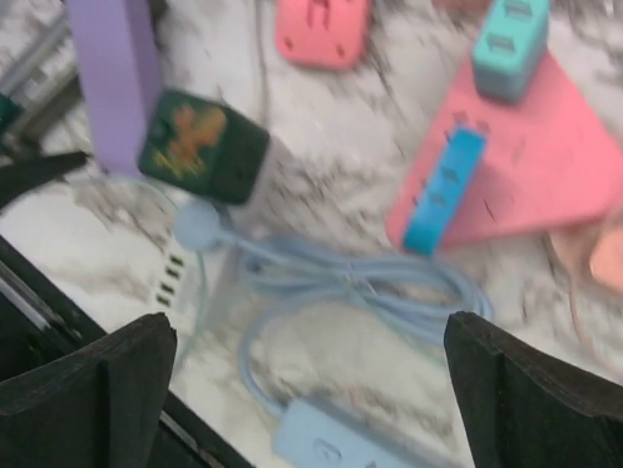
Drawing a vertical line through the blue plastic cube socket at (510, 43), how many of the pink plastic cube socket at (324, 8) and the blue plastic cube socket at (510, 43) lie strictly to its right in the picture: one or none? none
If the wrist camera were aimed at the blue plastic cube socket at (510, 43), which way should it pan to aim at the pink plastic cube socket at (324, 8), right or left? left
